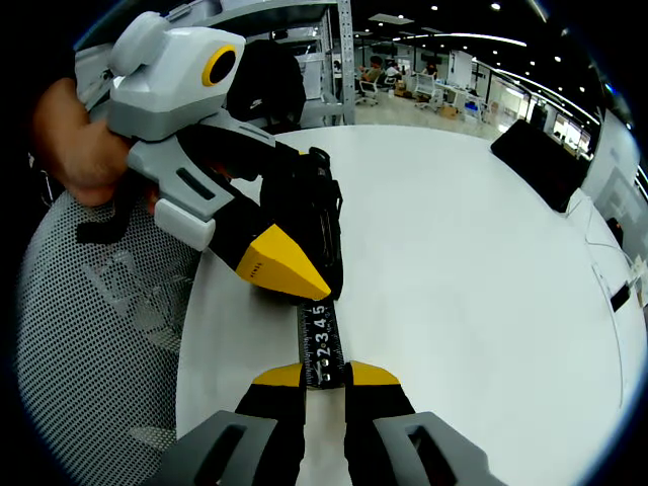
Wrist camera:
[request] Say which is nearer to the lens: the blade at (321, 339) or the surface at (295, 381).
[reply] the surface at (295, 381)
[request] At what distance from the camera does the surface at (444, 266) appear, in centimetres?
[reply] 17.2 cm
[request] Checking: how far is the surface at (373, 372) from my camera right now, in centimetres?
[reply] 9.0 cm
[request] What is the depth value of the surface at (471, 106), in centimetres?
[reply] 253.0 cm
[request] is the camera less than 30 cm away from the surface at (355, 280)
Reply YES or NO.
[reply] YES
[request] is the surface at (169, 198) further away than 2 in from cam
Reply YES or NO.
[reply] YES
